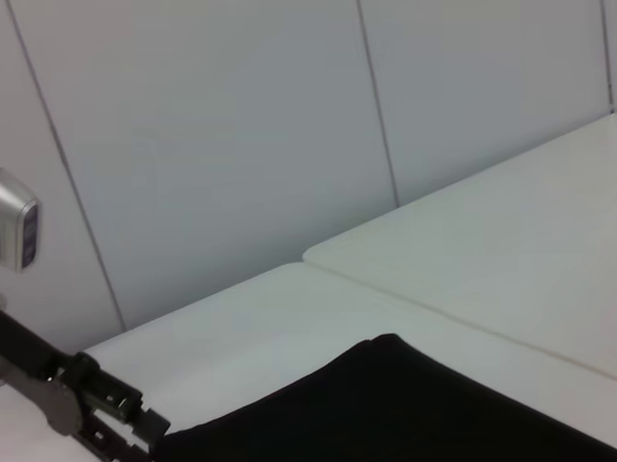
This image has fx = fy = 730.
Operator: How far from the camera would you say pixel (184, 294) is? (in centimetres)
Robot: The camera is 89 centimetres from pixel (184, 294).
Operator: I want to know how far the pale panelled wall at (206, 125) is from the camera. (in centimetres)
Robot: 85 centimetres.
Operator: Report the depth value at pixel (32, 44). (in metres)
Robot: That's 0.75 metres.
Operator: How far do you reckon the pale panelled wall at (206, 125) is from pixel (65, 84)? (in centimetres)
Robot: That's roughly 16 centimetres.
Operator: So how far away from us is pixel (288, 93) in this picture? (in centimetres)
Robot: Approximately 89 centimetres.
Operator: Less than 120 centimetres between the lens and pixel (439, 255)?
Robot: Yes
